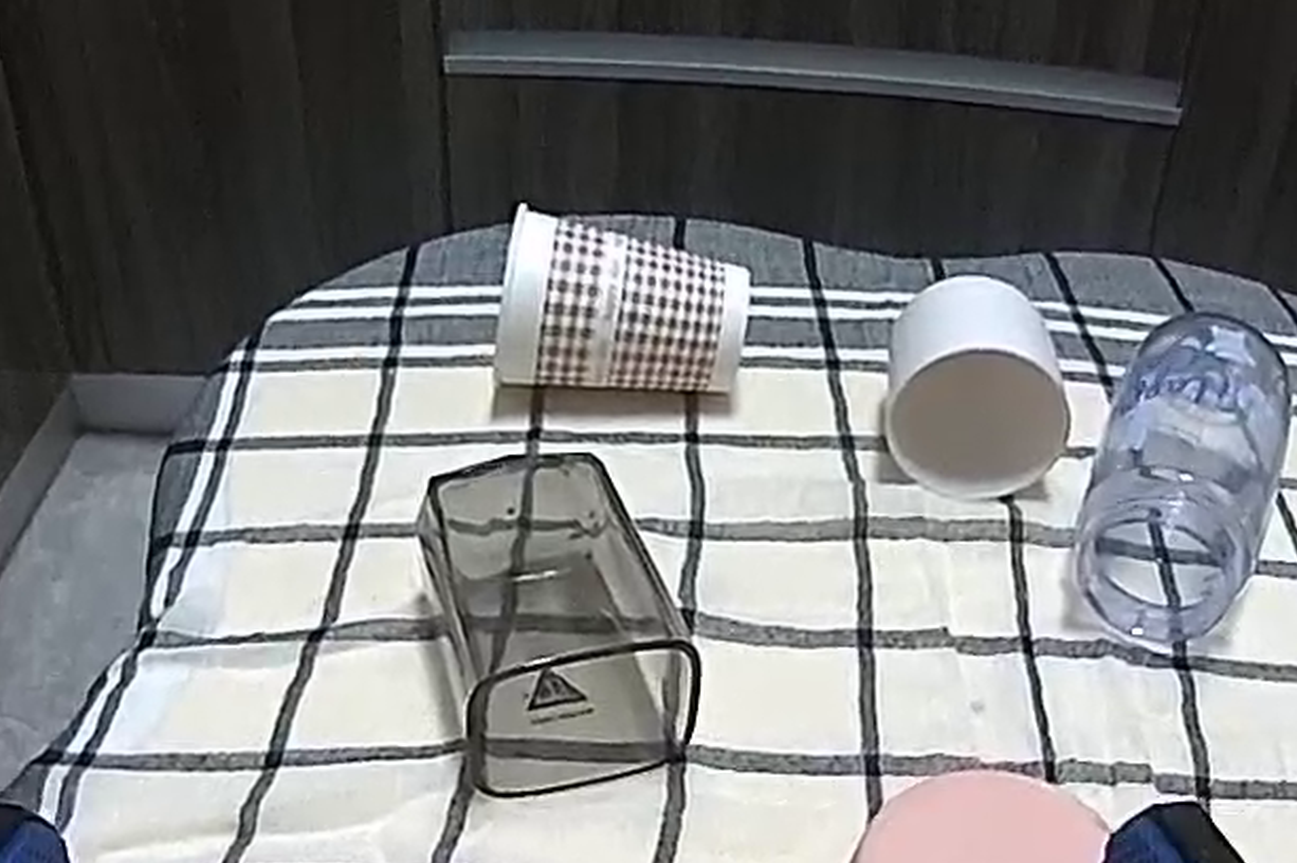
In this image, is the patterned paper cup at pixel (x=618, y=311) narrower than 2 cm? Reply YES or NO. NO
The length of the patterned paper cup at pixel (x=618, y=311) is what? about 9.2 cm
Depth to the white cup at pixel (x=972, y=379), please. about 44.9 cm
